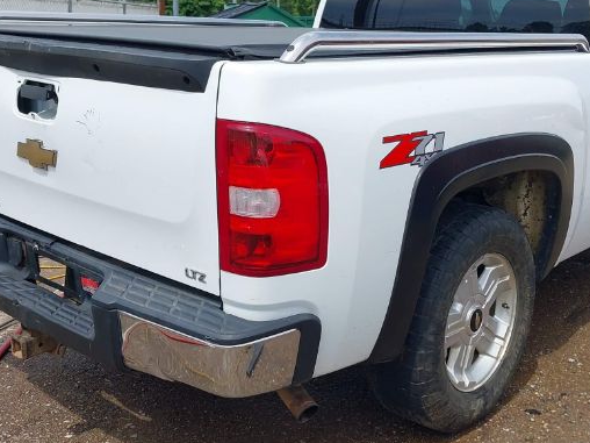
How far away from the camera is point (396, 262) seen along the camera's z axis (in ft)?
8.31

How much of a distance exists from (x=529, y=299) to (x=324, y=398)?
1011mm

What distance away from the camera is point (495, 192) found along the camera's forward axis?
3.32 meters

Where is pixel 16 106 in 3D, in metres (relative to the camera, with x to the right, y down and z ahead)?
(-1.01, -0.42, 2.89)

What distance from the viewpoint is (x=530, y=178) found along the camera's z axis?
3.37m

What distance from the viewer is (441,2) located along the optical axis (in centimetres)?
419

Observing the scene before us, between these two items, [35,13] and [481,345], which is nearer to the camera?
[481,345]

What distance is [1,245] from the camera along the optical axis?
307 centimetres

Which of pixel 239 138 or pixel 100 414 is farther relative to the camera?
pixel 100 414

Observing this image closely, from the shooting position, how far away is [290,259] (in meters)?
2.27

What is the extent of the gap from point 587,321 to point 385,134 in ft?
8.29

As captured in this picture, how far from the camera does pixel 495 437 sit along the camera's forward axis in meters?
3.18

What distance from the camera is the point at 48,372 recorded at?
379 centimetres

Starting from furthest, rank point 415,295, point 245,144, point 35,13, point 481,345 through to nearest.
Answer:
point 35,13, point 481,345, point 415,295, point 245,144

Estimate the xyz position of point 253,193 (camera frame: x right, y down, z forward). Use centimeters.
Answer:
(-11, -8, 220)

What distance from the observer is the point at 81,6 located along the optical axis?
17.2 metres

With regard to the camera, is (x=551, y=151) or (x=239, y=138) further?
(x=551, y=151)

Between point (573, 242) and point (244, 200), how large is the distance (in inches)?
80.9

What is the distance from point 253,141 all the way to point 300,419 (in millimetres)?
988

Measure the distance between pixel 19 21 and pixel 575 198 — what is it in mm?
2790

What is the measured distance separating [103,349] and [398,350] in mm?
989

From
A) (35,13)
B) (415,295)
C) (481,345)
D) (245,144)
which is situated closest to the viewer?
(245,144)

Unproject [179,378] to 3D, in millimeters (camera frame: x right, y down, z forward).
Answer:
(-345, 470, 2375)
